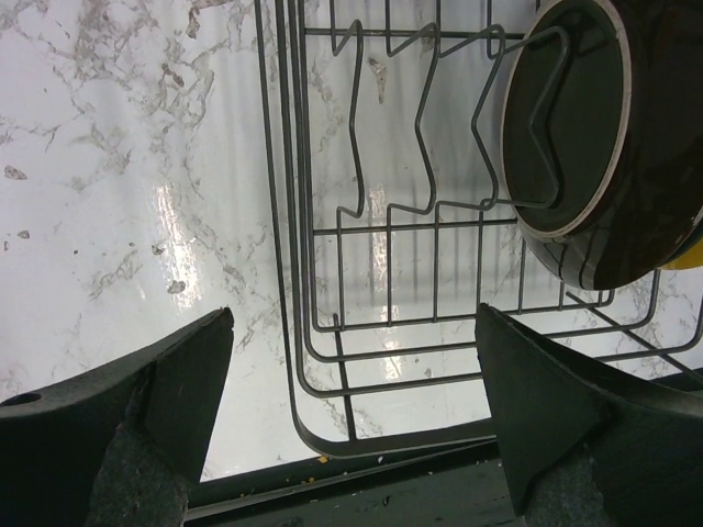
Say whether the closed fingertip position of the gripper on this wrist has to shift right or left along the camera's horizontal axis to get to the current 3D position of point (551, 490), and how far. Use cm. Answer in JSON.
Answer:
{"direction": "right", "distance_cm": 4.3}

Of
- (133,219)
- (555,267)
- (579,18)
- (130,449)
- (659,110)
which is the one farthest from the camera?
(133,219)

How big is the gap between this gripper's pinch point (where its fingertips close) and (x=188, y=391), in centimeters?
5.9

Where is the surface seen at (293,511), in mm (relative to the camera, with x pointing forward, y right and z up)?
(312, -47, -180)

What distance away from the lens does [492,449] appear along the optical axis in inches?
13.41

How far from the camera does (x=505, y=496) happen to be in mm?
345

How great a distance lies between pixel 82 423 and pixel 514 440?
9.9 centimetres

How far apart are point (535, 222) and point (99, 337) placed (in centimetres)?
26.0

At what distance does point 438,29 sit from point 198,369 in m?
0.239

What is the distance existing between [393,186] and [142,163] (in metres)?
0.150

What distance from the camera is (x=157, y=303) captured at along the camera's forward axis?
0.861 feet

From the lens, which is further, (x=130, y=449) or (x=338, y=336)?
(x=338, y=336)

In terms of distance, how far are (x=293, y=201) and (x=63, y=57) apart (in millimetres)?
143

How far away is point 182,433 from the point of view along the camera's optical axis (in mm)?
107

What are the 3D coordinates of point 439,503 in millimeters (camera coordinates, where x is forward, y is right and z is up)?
(334, 64, -186)

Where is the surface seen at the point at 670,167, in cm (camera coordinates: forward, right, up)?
(14.9, 11.0, 3.4)

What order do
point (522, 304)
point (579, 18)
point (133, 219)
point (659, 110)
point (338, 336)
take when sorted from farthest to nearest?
1. point (522, 304)
2. point (338, 336)
3. point (133, 219)
4. point (579, 18)
5. point (659, 110)

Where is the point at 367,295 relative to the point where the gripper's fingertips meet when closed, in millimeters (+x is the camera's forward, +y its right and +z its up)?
(139, 8, -2)

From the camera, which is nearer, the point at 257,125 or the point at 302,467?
the point at 257,125

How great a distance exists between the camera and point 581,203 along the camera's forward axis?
0.595 ft

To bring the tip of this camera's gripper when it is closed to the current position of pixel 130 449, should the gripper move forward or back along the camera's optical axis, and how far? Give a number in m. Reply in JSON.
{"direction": "back", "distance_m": 0.066}

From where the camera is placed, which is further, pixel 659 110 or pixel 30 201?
pixel 30 201

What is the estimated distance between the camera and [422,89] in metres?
0.266

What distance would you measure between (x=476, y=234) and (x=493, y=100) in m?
0.087

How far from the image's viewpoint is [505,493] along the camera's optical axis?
13.56 inches

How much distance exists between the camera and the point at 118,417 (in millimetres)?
79

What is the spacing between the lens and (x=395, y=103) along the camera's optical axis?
265 mm
